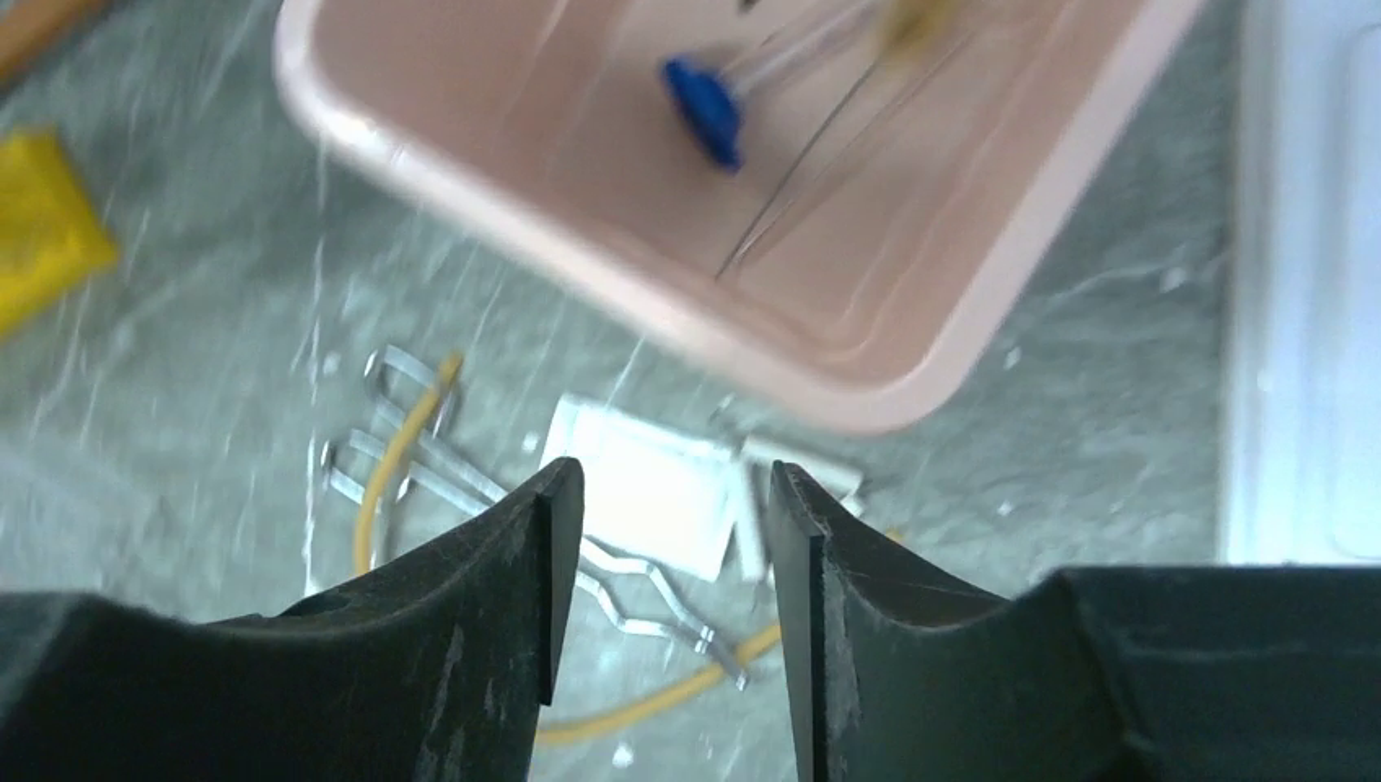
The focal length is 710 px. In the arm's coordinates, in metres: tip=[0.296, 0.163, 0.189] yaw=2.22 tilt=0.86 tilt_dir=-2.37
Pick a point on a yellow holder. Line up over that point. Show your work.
Yellow holder: at (54, 243)
Where the gripper would land: (747, 419)
Error right in the image ≈ -0.352 m
Error up in the image ≈ 0.087 m
Image right, in the arm's axes = (cos(yaw), sin(yaw)) = (cos(2.22), sin(2.22)) = (-0.605, 0.797)
Image up, in the arm's axes = (-sin(yaw), cos(yaw)) = (-0.797, -0.605)
Move = error right × image right + error up × image up = -0.352 × (-0.605, 0.797) + 0.087 × (-0.797, -0.605) = (0.144, -0.333) m
Target = tip + move = (0.296, 0.163) + (0.144, -0.333) = (0.440, -0.170) m
Distance to move = √(0.144² + (-0.333)²) = 0.363 m
Lined up before moving (within 0.02 m)? 0.363 ≥ 0.02, so no
